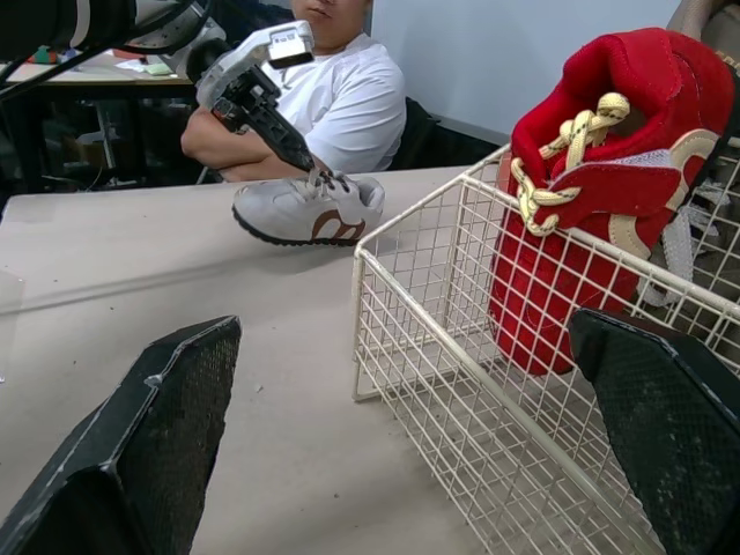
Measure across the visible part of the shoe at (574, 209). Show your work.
Physical size: about 15.2 cm
Endpoints: (494, 334), (685, 37)
Size in pixels = sqrt((685 - 494)^2 + (334 - 37)^2) = 353 px
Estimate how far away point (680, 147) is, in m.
0.163
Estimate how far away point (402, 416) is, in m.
0.280
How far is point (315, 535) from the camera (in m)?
0.213
